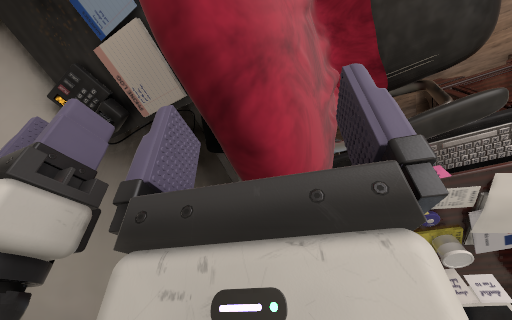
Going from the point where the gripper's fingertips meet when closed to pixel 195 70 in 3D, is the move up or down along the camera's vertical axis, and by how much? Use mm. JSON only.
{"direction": "up", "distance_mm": 56}

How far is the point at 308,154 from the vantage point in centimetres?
29.2

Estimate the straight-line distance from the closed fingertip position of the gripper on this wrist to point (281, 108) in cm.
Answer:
12.5

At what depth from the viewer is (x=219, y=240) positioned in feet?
0.202

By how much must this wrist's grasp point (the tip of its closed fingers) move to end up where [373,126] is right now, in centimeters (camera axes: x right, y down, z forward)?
(4.4, 1.7, -4.8)

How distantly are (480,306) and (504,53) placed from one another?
3.879 feet

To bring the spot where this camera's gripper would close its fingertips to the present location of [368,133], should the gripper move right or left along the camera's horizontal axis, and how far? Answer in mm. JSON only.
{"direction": "right", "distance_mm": 44}

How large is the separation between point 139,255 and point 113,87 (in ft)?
2.292

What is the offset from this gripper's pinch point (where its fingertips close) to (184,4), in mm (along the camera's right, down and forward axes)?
(-62, -102, 46)

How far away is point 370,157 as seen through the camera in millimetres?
84

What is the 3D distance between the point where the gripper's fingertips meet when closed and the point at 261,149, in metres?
0.107

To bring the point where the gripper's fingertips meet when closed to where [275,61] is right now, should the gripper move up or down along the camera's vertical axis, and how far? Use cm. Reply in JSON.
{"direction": "up", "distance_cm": 8.7}

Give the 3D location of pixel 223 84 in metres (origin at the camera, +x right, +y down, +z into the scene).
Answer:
(-0.032, -0.074, 0.201)

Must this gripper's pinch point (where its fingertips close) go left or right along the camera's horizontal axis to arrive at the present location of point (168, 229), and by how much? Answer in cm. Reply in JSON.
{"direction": "left", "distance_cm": 3.0}

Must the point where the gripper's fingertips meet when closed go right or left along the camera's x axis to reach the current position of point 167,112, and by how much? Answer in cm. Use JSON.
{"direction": "left", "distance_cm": 5.2}

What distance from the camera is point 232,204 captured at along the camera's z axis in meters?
0.067

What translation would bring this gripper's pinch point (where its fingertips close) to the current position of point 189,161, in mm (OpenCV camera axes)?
(-43, 31, 1)

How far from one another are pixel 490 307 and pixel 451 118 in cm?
59.4

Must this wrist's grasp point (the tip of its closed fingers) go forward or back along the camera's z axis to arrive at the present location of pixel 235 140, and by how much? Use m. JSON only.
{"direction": "forward", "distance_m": 0.105}

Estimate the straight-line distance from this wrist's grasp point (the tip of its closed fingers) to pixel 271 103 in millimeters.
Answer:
110
